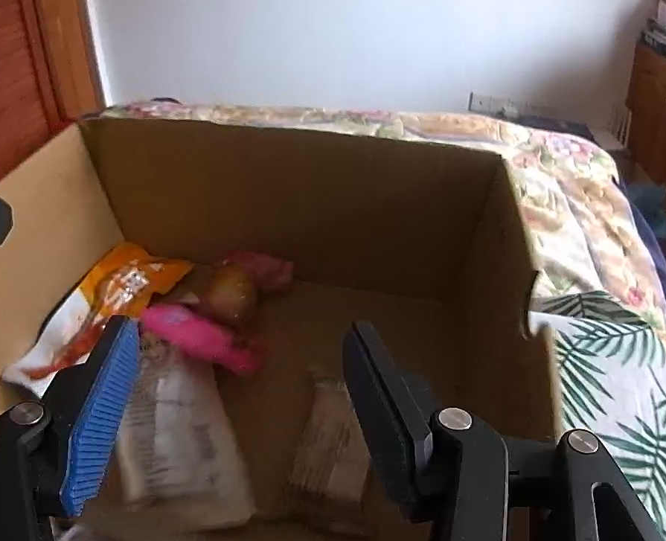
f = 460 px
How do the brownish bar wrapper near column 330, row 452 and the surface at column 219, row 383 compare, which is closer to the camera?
The brownish bar wrapper near column 330, row 452
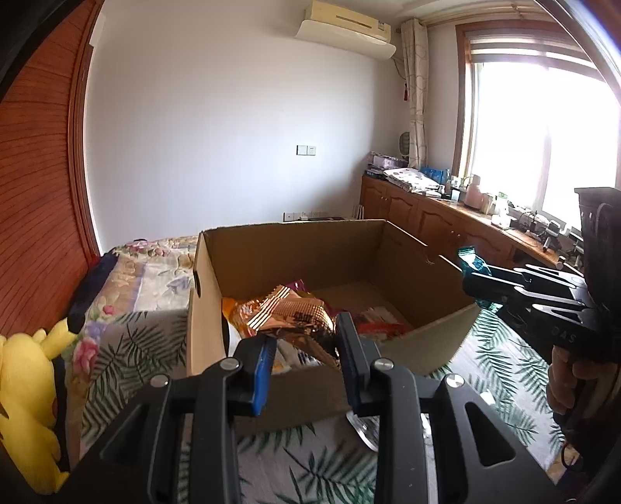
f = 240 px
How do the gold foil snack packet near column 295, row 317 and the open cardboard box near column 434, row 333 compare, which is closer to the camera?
The gold foil snack packet
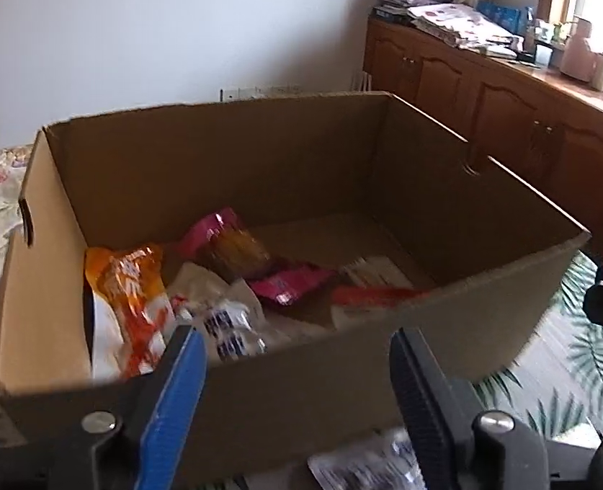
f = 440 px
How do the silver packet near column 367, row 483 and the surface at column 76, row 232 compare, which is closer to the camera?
The silver packet near column 367, row 483
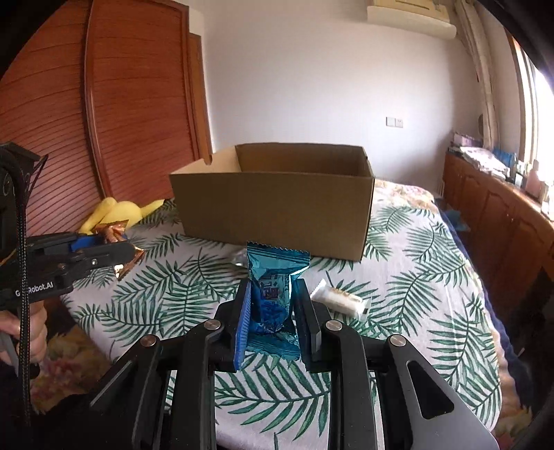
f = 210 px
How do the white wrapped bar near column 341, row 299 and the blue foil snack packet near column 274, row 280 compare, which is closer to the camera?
The blue foil snack packet
